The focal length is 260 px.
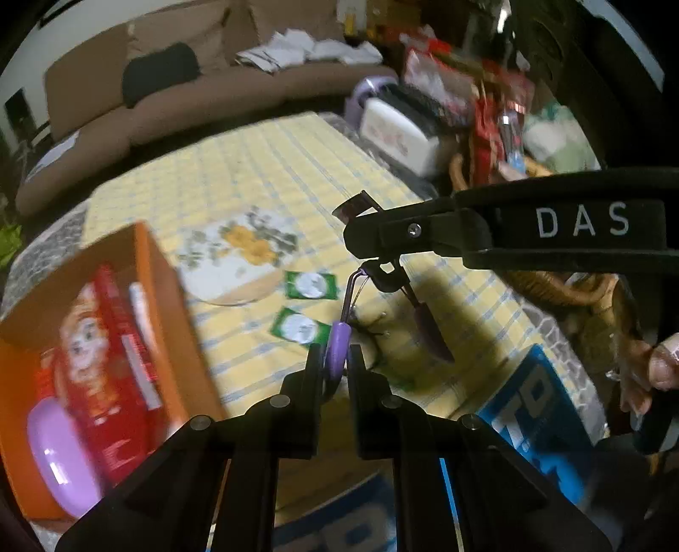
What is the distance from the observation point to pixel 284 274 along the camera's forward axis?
27.8cm

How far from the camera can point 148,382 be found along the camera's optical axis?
0.154 metres

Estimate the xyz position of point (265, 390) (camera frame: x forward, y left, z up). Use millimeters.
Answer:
(216, 62, -97)

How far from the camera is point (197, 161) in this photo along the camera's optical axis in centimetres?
39.6

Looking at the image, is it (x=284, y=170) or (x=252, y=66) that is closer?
(x=284, y=170)

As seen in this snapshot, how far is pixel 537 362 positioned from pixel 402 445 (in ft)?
0.698

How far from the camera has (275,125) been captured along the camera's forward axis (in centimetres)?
48.2

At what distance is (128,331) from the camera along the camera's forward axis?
16.7 cm

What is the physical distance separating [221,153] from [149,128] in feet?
1.908

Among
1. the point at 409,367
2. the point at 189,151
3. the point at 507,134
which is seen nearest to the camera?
the point at 409,367

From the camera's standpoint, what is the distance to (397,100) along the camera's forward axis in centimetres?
36.9

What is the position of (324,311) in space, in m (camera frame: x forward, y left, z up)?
(0.265, 0.010, -0.030)

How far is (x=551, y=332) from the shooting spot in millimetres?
263

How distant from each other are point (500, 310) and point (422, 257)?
0.122 m

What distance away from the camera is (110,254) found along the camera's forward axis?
18.9 centimetres

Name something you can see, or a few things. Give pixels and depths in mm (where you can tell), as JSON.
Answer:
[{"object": "floral plate", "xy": [238, 263], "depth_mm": 283}, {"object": "purple eyelash curler", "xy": [337, 339]}, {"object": "orange box", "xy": [166, 297], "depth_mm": 185}, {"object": "blue box", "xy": [534, 403], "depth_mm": 161}, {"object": "yellow checked tablecloth", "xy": [263, 169], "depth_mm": 388}]

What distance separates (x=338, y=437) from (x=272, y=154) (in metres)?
0.434
